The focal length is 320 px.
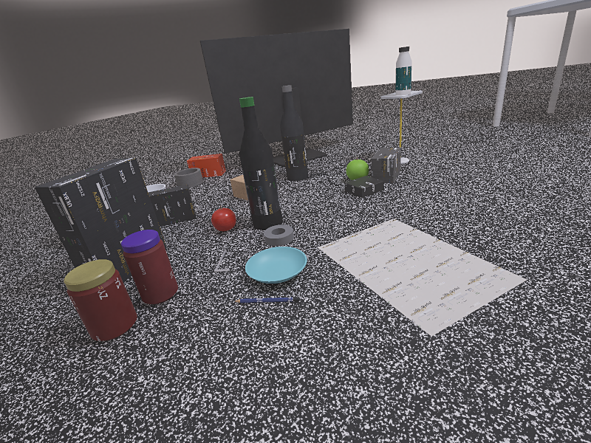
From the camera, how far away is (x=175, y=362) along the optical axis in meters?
0.437

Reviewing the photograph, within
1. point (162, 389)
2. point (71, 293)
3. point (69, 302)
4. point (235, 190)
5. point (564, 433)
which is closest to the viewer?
point (564, 433)

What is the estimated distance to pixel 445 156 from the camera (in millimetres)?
1132

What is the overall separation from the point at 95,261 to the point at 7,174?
6.302ft

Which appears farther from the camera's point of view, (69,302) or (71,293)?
(69,302)

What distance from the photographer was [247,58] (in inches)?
44.77

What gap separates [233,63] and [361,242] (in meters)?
0.835

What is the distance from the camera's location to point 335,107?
1.376 metres

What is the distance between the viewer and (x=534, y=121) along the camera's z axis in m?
1.455

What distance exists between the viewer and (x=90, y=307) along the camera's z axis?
45.7 centimetres

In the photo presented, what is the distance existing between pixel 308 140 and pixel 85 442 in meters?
1.513

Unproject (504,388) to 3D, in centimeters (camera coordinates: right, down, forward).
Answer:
(23.1, 18.4, 34.9)

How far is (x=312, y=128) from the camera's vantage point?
1.355 m

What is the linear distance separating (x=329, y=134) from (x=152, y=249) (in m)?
1.398

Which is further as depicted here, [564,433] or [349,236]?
[349,236]

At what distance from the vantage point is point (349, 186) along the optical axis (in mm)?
915

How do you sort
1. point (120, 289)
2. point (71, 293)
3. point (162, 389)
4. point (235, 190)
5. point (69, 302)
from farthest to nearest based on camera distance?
point (235, 190) → point (69, 302) → point (120, 289) → point (71, 293) → point (162, 389)

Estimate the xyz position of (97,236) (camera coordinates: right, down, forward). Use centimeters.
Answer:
(-36.2, 2.8, 57.9)

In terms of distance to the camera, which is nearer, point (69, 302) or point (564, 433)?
point (564, 433)

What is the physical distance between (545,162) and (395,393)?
95.7 centimetres

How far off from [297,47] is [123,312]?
111.5cm

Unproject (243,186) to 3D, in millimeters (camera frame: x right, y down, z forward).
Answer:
(-158, -106, 958)

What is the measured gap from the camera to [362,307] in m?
0.491
